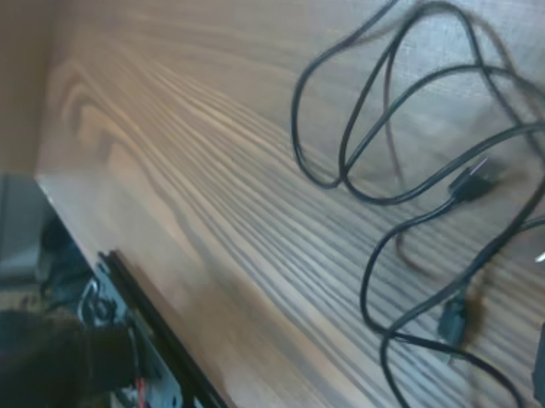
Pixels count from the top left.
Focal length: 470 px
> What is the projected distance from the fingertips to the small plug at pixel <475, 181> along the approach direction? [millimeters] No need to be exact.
The small plug at pixel <475, 181> lies ahead of the gripper tips, along the gripper axis, by 137 mm.
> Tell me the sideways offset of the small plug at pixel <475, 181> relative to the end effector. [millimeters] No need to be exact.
The side-to-side move that centers the gripper on the small plug at pixel <475, 181> is 75 mm to the right.
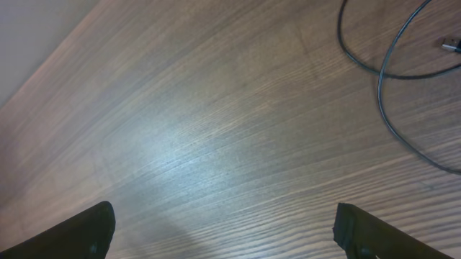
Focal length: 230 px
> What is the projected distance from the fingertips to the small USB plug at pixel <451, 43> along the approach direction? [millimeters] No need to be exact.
The small USB plug at pixel <451, 43> lies ahead of the gripper tips, along the gripper axis, by 197 mm.
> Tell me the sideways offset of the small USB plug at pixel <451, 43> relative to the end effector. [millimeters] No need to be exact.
The side-to-side move that centers the gripper on the small USB plug at pixel <451, 43> is 241 mm to the right.
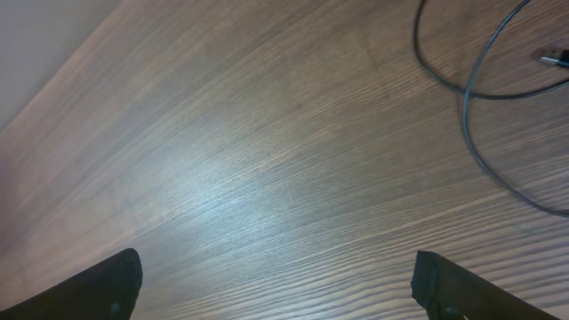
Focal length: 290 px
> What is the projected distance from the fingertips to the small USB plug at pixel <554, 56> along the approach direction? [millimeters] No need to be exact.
The small USB plug at pixel <554, 56> lies ahead of the gripper tips, along the gripper axis, by 197 mm.
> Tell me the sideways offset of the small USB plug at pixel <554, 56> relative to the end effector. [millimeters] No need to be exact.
The side-to-side move that centers the gripper on the small USB plug at pixel <554, 56> is 239 mm to the right.
